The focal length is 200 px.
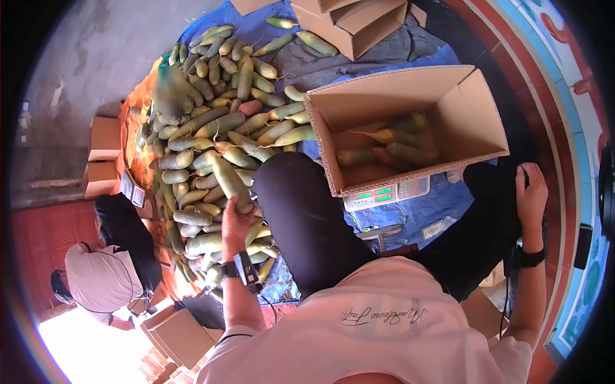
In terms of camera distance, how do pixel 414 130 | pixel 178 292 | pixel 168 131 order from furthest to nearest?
pixel 178 292 > pixel 168 131 > pixel 414 130

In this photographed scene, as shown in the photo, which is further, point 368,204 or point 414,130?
point 368,204

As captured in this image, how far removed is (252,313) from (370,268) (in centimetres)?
26.2

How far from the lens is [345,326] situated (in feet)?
0.70

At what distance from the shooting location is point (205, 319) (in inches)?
37.72

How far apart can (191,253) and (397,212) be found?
0.85 meters

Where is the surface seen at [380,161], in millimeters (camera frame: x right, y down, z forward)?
(193, -85, 537)

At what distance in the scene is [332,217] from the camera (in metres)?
0.33

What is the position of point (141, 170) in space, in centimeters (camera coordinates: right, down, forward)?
(-116.6, -14.1, 96.6)

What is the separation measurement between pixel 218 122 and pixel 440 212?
0.92 meters

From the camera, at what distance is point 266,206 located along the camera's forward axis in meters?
0.32

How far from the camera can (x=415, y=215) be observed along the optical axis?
69.1 centimetres

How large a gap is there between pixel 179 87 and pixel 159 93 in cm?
28.7

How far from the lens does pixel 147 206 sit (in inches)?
35.68

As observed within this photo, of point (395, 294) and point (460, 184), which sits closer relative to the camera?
point (395, 294)

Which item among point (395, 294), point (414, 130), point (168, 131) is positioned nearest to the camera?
point (395, 294)

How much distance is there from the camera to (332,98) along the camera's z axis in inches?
13.56

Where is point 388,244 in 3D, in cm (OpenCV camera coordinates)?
(29.4, 20.4, 70.6)

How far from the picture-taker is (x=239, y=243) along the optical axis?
42.8 cm

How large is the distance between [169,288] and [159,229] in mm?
458

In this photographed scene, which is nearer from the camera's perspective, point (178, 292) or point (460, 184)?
point (460, 184)

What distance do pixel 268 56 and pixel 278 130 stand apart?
41.8 centimetres

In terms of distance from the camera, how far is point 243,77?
682 millimetres
